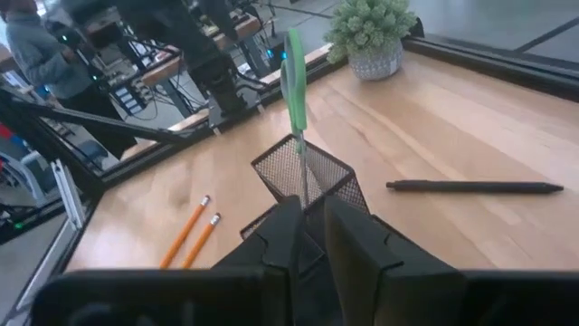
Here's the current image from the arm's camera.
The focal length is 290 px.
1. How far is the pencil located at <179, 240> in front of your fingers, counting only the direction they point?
Approx. 25.2 cm.
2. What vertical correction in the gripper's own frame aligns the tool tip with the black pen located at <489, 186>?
Down 6.4 cm.
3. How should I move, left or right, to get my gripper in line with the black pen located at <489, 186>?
Right.
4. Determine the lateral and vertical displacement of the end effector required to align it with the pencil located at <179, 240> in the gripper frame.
Left 16.6 cm, down 19.5 cm.
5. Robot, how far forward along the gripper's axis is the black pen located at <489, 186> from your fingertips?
Approx. 15.5 cm.
